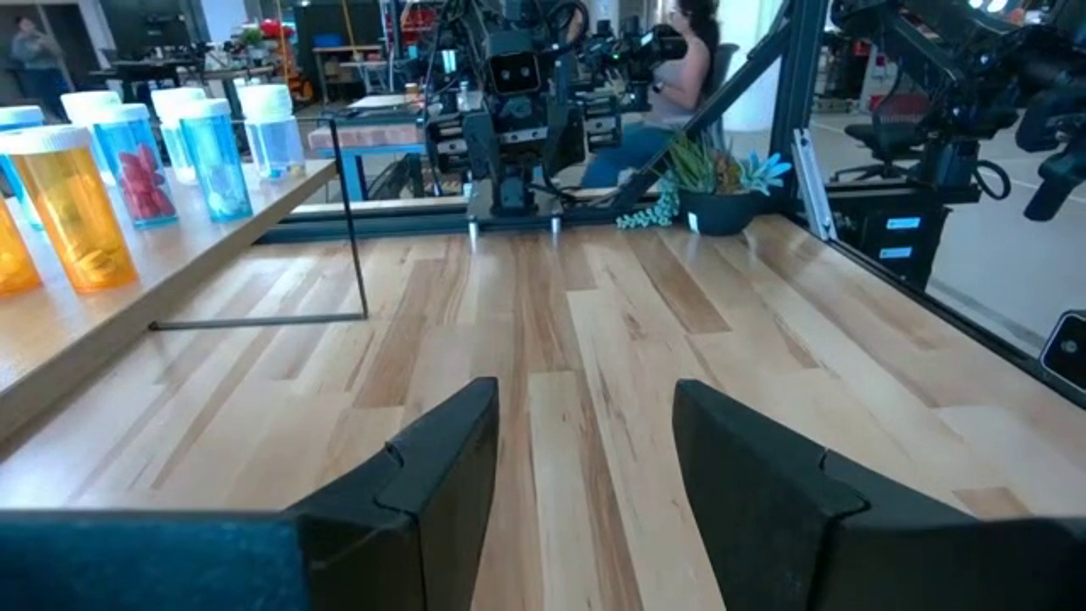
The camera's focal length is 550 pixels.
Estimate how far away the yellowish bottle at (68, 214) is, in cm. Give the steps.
Physical size ~ 6.3 cm
Opposite edges: (40, 128), (93, 291)
Size in pixels = sqrt((93 - 40)**2 + (291 - 128)**2) = 171 px
Depth = focal length * physical size / size in pixels = 550 * 6.3 / 171 = 20.3 cm
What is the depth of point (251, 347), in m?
0.478
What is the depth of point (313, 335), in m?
0.494
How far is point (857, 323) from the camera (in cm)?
47.5
